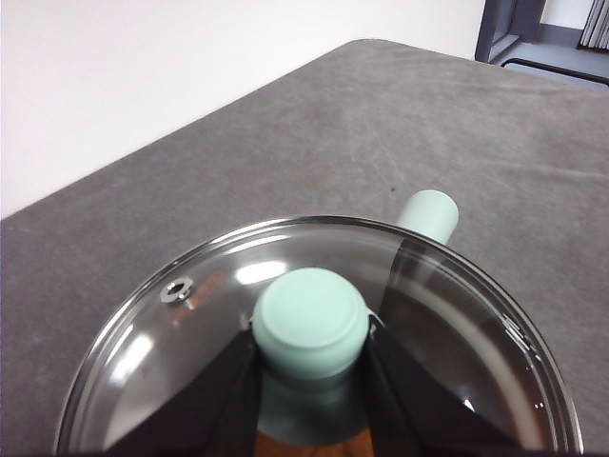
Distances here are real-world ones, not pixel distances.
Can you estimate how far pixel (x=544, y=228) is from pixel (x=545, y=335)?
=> approximately 12.2 centimeters
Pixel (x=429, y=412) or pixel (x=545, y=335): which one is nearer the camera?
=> pixel (x=429, y=412)
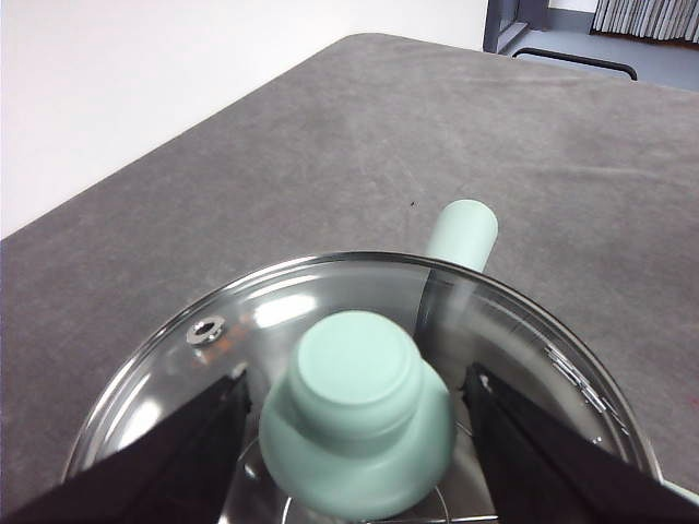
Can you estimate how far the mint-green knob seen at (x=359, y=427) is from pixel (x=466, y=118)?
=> approximately 52.3 centimeters
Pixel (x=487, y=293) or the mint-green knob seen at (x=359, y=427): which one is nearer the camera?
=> the mint-green knob seen at (x=359, y=427)
